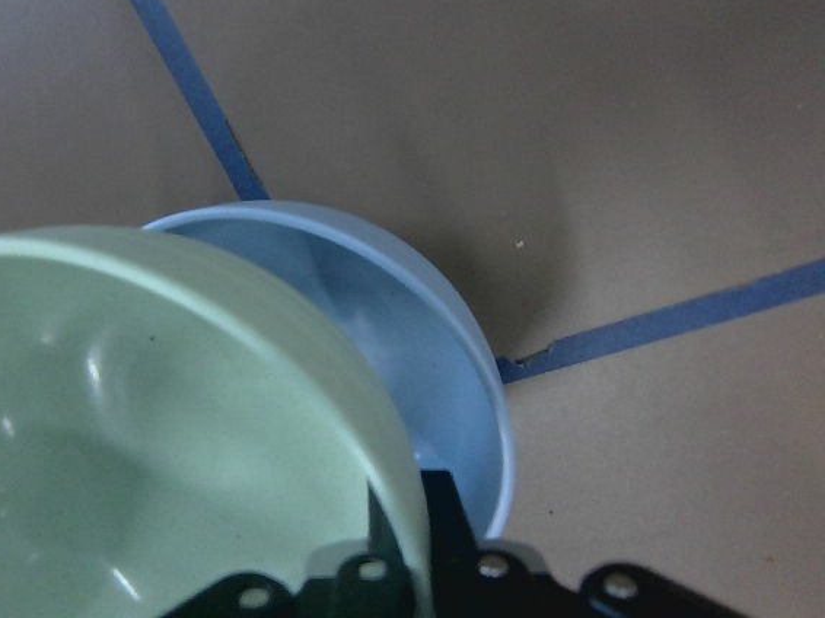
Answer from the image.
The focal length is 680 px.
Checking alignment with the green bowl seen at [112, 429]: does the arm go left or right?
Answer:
left
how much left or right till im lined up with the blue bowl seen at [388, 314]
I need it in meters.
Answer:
Best guess: 0.004 meters left.
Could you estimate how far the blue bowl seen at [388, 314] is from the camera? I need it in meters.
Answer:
Estimated at 0.214 meters.
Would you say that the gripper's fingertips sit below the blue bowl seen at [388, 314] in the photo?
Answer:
Yes.
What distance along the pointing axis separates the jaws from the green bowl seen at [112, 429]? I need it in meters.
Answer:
0.016 meters in the pointing direction.
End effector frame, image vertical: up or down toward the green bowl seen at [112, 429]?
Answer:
Camera frame says up.
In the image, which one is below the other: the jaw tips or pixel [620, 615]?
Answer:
In the image, pixel [620, 615] is below the jaw tips.
